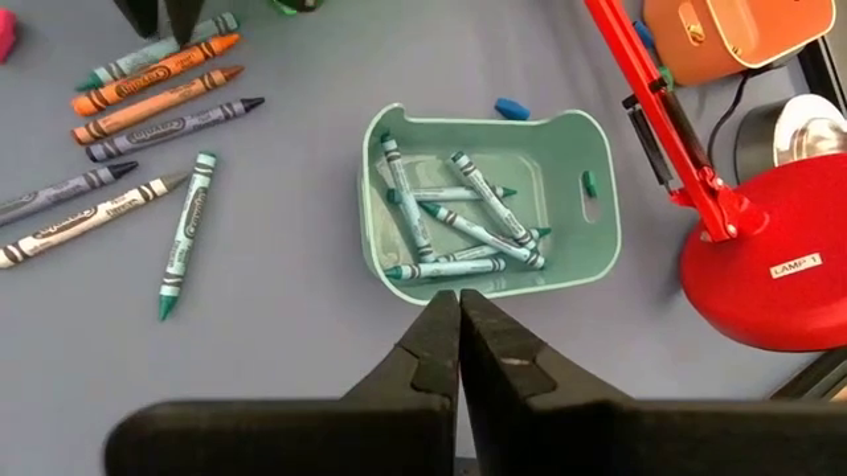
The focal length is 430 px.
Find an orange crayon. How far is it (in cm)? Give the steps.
Pixel: (98, 130)
Endpoints: (76, 138), (242, 69)
Size in pixels = sqrt((242 - 76)**2 + (138 - 69)**2) = 180 px
Real size ~ 9.0 cm
Distance from the camera = focal length * real size / size in pixels = 430 * 9.0 / 180 = 21.5 cm
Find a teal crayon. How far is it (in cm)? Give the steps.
Pixel: (207, 160)
Endpoints: (162, 321), (208, 154)
Size in pixels = sqrt((208 - 162)**2 + (321 - 154)**2) = 173 px
Real size ~ 9.1 cm
Distance from the camera = focal length * real size / size in pixels = 430 * 9.1 / 173 = 22.6 cm
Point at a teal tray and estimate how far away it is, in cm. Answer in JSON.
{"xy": [534, 156], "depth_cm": 30.4}
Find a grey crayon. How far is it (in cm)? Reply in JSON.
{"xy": [119, 146], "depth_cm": 22.0}
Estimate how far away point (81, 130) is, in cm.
21.5
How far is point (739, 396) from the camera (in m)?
0.366
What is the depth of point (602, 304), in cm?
32.5
